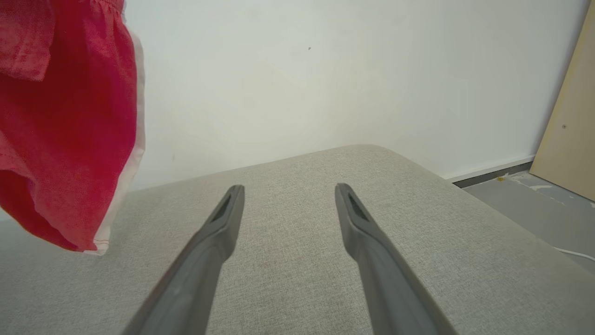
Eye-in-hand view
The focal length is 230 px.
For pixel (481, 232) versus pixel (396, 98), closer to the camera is pixel (481, 232).
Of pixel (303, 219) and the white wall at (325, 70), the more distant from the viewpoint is the white wall at (325, 70).
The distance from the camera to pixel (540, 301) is 17.2 cm.
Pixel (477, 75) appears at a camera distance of 65.5 cm.
